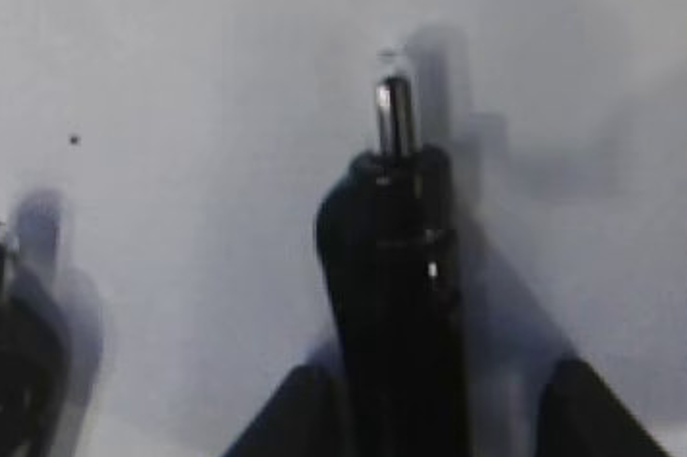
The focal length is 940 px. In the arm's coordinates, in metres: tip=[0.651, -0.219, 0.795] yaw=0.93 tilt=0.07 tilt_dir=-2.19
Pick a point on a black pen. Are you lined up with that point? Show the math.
Black pen: at (410, 405)
Where the gripper would land: (433, 391)
Error right in the image ~ -0.002 m
Error up in the image ~ 0.006 m
Image right, in the arm's axes = (cos(yaw), sin(yaw)) = (cos(0.93), sin(0.93)) = (0.598, 0.802)
Image up, in the arm's axes = (-sin(yaw), cos(yaw)) = (-0.802, 0.598)
Move = error right * image right + error up * image up = -0.002 * (0.598, 0.802) + 0.006 * (-0.802, 0.598) = (-0.006, 0.002) m
Goal = tip + move = (0.651, -0.219) + (-0.006, 0.002) = (0.645, -0.217) m
Distance to move = sqrt((-0.006)**2 + 0.002**2) = 0.006 m
Lined up (within 0.02 m)? 0.006 < 0.02, so yes
